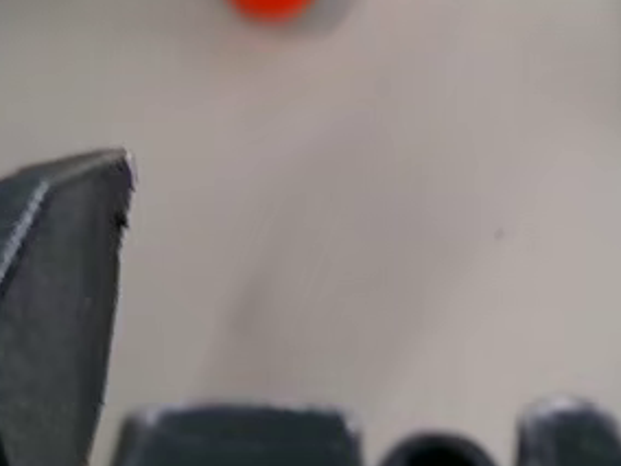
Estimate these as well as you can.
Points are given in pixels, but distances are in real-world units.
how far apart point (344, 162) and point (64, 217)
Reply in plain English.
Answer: ~0.102 m
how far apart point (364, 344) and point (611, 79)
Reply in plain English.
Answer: ~0.095 m
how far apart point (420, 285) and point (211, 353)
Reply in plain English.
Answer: ~0.042 m
